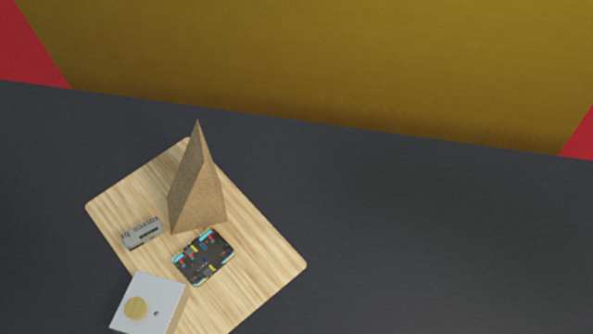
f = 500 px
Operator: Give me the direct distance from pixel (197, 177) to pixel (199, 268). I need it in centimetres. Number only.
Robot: 17.3
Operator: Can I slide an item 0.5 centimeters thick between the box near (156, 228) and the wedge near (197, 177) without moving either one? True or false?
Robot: true
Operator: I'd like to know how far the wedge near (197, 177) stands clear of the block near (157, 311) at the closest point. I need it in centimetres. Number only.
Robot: 8.2
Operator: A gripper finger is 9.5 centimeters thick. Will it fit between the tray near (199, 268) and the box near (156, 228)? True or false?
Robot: false
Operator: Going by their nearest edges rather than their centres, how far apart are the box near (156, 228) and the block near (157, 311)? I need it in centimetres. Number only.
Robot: 5.6
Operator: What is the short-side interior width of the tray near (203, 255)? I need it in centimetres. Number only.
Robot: 6.5
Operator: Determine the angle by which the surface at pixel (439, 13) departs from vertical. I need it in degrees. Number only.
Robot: 0
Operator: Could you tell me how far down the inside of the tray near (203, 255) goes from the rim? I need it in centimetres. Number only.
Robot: 0.8
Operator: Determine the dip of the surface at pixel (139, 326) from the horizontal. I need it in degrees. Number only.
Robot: 0
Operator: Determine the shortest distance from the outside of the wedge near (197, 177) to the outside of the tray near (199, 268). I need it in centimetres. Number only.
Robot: 0.8
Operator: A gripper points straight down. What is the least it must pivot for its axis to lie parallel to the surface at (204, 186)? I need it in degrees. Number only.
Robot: 0
